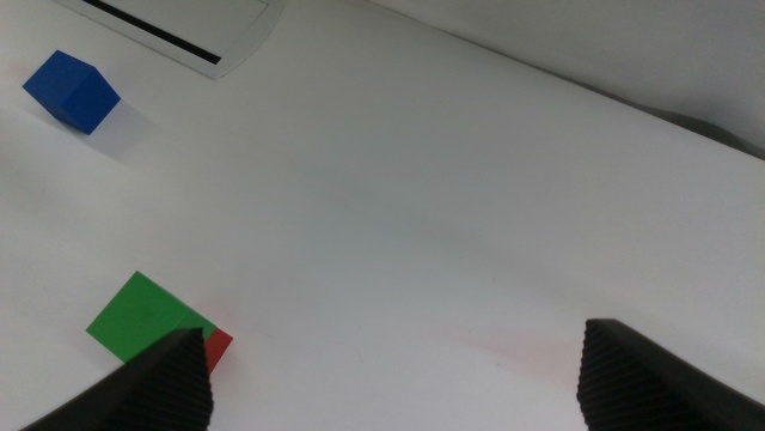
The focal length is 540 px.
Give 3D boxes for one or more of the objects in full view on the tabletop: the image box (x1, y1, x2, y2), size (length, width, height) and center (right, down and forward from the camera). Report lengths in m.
1. blue cube: [23, 50, 121, 134]; [0.053, 0.051, 0.052]; [-0.289, -0.111, 0.513] m

